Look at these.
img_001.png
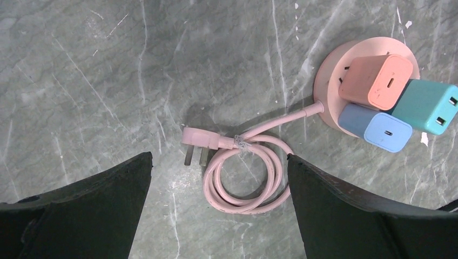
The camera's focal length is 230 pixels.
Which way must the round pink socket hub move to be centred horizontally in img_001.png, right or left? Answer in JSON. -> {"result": "left"}
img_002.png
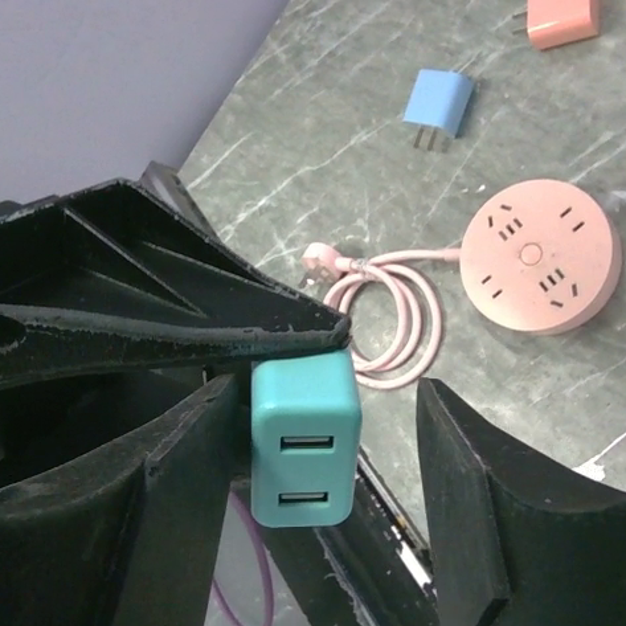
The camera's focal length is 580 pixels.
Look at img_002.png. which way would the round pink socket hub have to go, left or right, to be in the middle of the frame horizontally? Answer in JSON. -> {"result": "left"}
